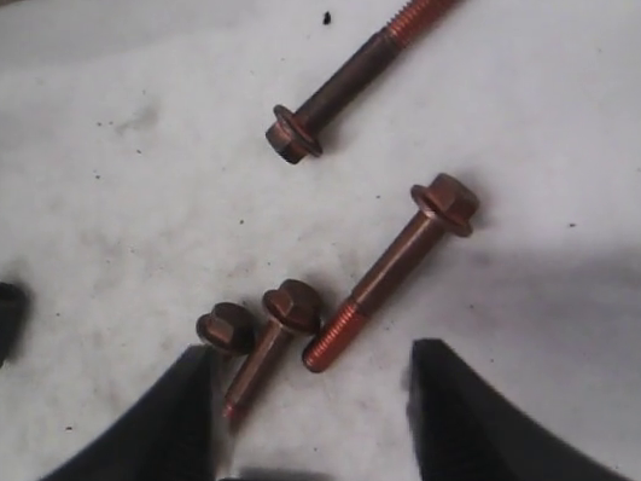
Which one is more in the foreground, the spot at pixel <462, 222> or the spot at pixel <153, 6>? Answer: spot at pixel <462, 222>
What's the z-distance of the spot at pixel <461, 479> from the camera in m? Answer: 0.090
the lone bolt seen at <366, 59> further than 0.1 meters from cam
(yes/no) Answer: yes
